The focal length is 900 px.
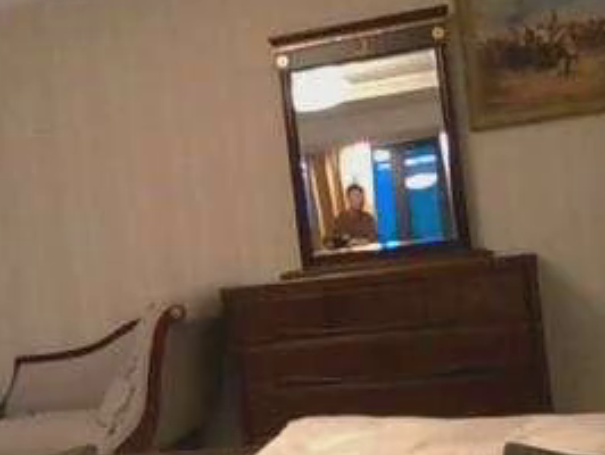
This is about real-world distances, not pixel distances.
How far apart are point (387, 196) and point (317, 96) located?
492mm

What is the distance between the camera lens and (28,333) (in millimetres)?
3938

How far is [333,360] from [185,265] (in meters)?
0.898

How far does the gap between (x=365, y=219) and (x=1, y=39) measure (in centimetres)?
182.5

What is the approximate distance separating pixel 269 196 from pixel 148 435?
1127 mm

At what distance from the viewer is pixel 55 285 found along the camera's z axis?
3914mm

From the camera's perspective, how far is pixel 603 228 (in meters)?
3.444

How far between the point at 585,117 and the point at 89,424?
2205mm

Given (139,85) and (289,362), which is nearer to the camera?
(289,362)

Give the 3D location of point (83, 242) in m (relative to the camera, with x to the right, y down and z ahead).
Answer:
(-0.965, 0.064, 3.885)

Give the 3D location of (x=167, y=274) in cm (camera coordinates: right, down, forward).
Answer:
(-58.2, 19.9, 380.6)

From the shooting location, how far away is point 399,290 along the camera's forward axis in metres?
3.157

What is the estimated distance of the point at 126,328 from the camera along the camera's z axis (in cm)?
384.2

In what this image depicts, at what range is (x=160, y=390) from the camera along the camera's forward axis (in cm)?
310.7

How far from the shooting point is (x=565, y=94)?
11.373ft

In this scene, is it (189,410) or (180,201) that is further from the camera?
(180,201)

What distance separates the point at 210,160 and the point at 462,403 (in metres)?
1.453

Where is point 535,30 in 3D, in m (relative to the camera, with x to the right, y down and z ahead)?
(0.883, -0.749, 3.485)

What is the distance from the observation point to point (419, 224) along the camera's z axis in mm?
3561

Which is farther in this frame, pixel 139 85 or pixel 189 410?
pixel 139 85

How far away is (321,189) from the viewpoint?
3.632 metres
